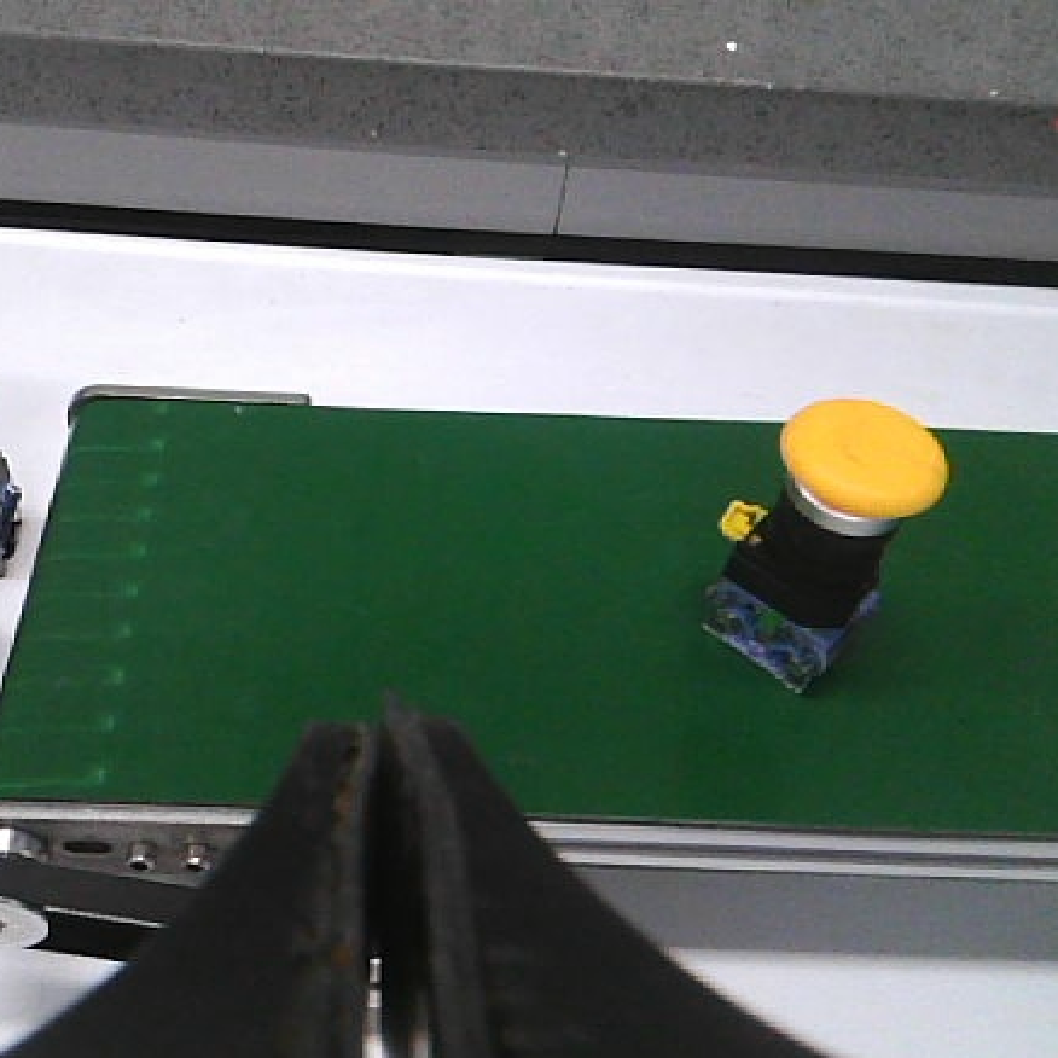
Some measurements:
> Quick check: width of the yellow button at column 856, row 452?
about 1.4 inches
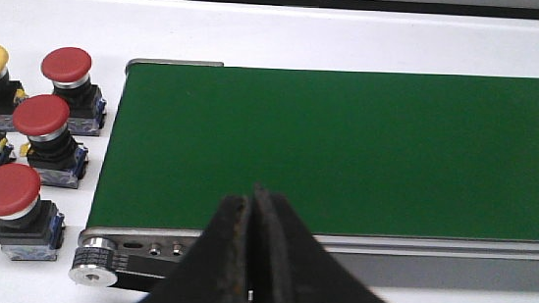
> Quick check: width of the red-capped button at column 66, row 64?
about 1.4 inches
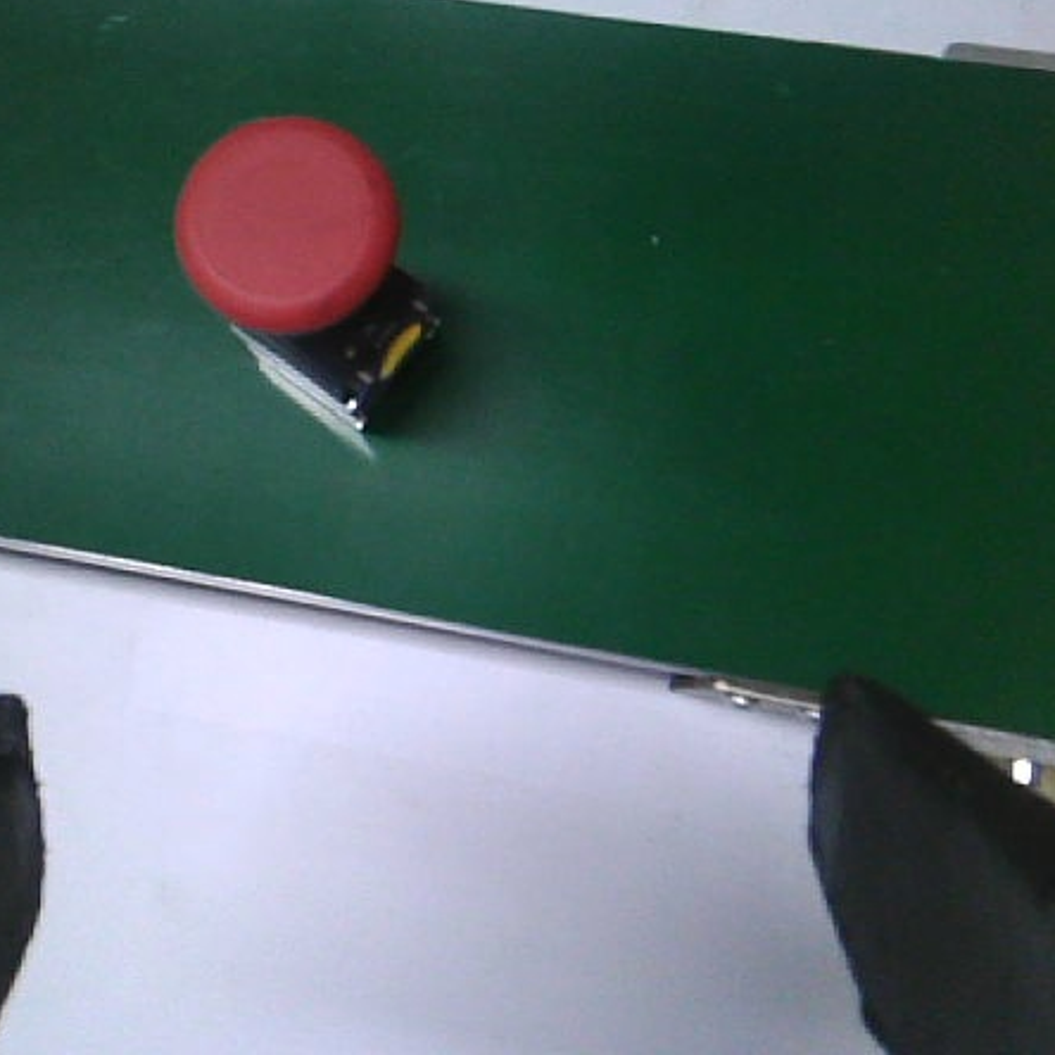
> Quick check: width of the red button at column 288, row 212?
about 1.5 inches
